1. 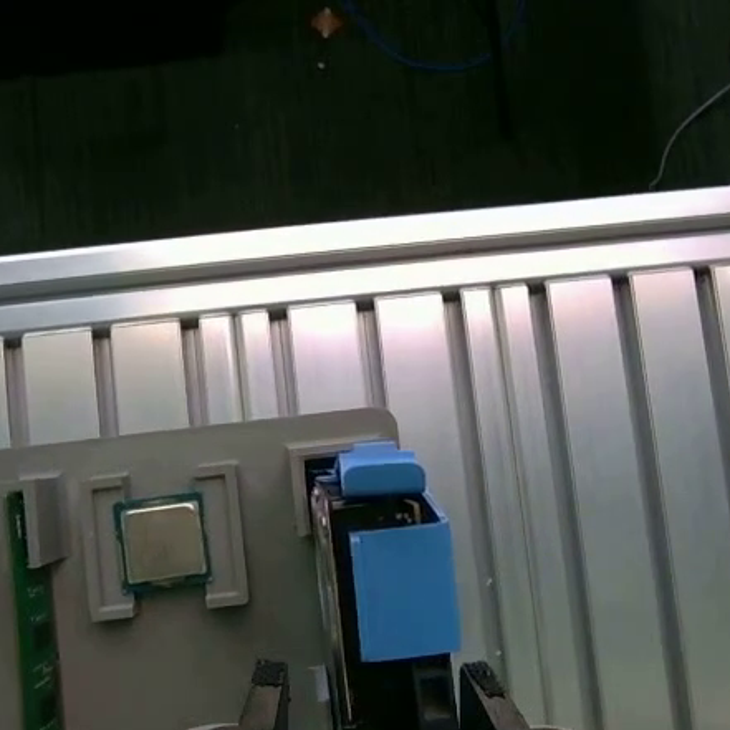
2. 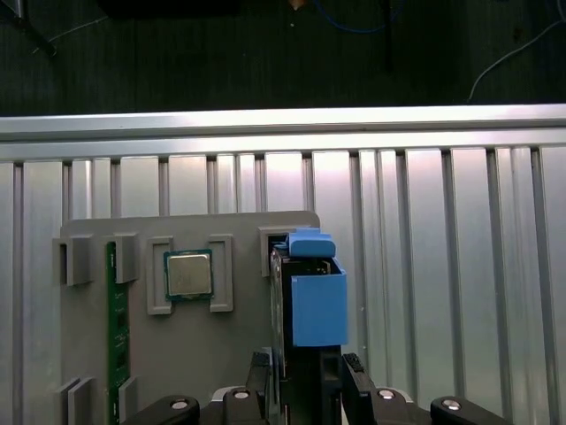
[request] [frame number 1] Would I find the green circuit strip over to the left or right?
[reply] left
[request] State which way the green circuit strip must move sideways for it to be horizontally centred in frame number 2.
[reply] right
